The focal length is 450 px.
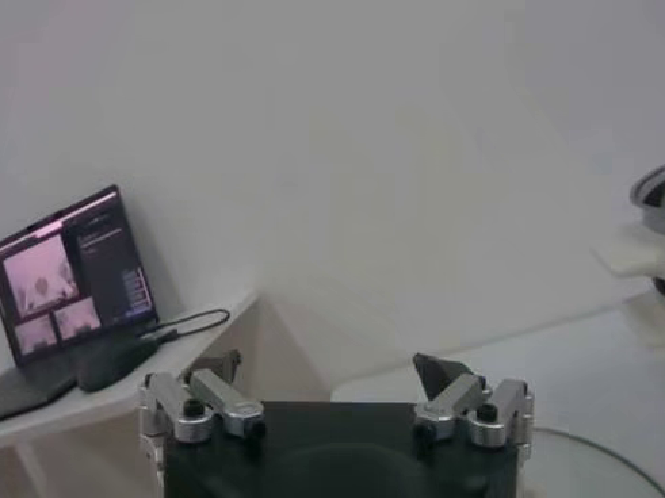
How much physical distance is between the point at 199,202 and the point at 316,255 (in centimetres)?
23.0

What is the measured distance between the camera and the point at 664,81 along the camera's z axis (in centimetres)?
61.4

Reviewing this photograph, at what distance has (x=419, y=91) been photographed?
2.235 feet

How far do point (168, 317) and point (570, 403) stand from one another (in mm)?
669

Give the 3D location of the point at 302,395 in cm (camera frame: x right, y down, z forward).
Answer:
(-5.6, 27.0, 81.6)

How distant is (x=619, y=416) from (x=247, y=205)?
589 mm

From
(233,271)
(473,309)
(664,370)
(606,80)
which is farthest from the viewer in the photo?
(233,271)

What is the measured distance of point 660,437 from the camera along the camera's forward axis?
1.353ft

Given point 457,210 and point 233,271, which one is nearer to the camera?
point 457,210

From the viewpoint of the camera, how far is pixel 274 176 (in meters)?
0.751

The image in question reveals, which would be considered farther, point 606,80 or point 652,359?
point 606,80

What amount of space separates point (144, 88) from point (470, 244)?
615 millimetres

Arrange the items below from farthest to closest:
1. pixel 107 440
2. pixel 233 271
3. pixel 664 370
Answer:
pixel 107 440 → pixel 233 271 → pixel 664 370

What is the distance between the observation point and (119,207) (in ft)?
2.588

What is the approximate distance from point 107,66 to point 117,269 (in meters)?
0.364

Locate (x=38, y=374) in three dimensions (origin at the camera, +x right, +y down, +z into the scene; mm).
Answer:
(-471, 200, 683)

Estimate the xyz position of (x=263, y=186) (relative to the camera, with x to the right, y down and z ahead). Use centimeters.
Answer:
(-11.8, -10.7, 75.8)

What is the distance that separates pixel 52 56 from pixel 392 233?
2.295 ft

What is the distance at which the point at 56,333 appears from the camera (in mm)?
833

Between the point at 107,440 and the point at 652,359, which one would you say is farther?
the point at 107,440

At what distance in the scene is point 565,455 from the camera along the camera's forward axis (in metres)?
0.430

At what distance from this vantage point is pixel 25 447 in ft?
3.153

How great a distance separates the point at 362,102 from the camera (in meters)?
0.700
